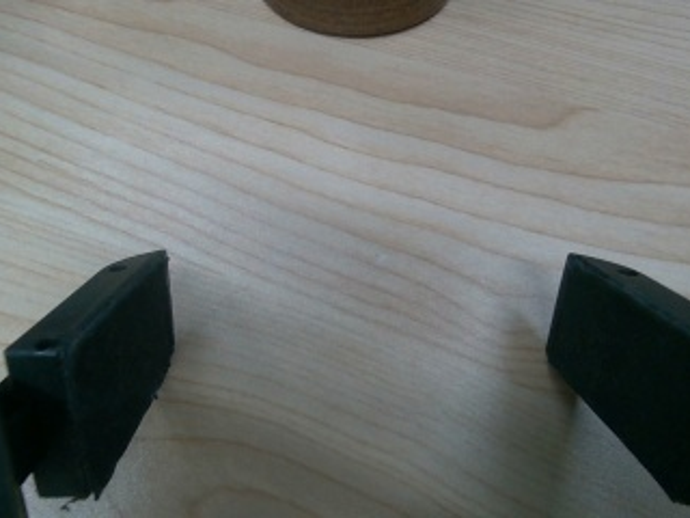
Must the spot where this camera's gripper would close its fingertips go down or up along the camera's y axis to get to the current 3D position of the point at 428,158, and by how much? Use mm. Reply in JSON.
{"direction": "up", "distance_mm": 33}

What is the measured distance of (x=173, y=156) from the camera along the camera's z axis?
0.125 metres

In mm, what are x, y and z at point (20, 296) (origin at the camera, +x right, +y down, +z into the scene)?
(-76, 9, 104)

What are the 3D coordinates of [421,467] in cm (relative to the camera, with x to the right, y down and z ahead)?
(1.5, 4.1, 9.2)

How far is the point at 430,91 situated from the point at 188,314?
0.093 m

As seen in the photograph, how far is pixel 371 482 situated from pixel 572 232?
76 mm

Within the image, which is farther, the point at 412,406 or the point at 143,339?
the point at 412,406

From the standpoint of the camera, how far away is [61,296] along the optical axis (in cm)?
10.4

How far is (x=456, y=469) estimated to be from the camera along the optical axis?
92mm

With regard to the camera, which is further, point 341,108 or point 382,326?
point 341,108

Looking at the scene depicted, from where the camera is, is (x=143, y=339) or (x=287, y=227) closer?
(x=143, y=339)

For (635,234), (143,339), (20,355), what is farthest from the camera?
(635,234)

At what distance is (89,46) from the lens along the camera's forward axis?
14.3 cm

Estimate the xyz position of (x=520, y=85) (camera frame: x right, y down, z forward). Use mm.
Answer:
(52, -51, 142)

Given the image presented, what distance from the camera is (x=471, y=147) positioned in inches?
5.11

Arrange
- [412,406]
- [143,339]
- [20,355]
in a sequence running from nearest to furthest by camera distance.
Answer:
1. [20,355]
2. [143,339]
3. [412,406]

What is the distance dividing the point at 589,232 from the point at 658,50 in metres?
0.076

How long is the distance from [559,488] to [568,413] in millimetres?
15

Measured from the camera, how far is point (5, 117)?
0.128m

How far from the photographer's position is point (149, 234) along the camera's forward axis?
4.45 inches

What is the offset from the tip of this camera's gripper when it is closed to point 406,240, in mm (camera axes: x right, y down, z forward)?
(13, -11, 3)

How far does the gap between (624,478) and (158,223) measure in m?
0.115

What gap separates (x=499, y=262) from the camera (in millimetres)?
114

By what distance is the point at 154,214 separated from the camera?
0.380 ft

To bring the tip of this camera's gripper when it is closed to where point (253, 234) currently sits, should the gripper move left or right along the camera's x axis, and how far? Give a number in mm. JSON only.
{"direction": "left", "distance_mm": 24}

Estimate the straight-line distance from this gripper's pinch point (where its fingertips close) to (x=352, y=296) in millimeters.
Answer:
5

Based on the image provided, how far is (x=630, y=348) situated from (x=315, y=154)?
85mm
